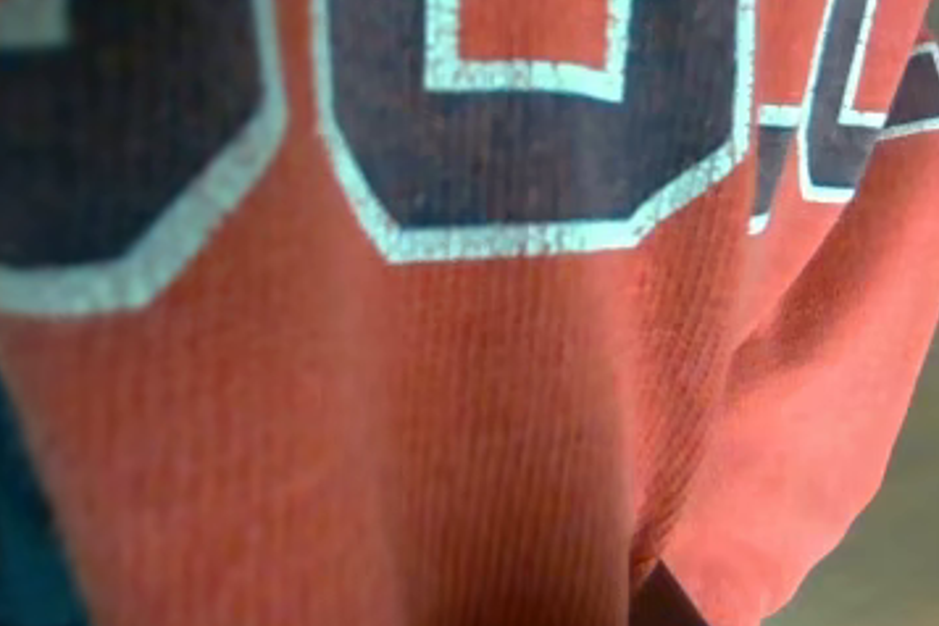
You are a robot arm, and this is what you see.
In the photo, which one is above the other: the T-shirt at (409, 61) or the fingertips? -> The T-shirt at (409, 61).
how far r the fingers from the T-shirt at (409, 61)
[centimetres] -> About 5.5 cm.
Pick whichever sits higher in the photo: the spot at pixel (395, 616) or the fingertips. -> The fingertips.
